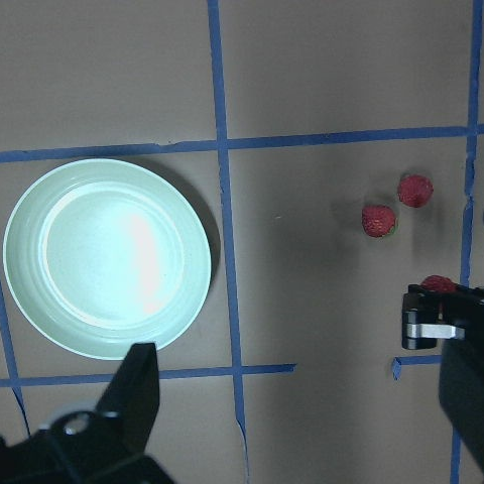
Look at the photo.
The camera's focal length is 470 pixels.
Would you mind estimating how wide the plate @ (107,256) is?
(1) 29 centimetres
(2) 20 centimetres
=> (2)
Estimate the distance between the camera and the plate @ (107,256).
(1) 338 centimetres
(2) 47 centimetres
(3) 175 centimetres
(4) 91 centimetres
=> (2)
